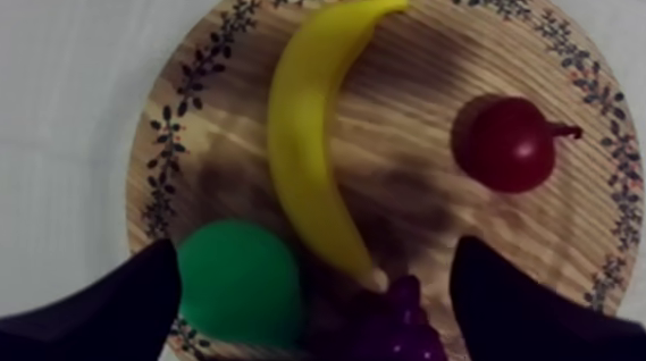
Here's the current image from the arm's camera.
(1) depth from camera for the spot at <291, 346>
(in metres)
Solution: Roughly 0.224 m
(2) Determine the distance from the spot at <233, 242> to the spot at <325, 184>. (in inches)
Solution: Roughly 2.0 in
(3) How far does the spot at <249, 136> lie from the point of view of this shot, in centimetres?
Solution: Roughly 24.2 cm
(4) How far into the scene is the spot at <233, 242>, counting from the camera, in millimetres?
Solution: Roughly 203 mm
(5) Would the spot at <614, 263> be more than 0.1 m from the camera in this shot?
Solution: Yep
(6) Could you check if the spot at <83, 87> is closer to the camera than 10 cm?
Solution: Nope
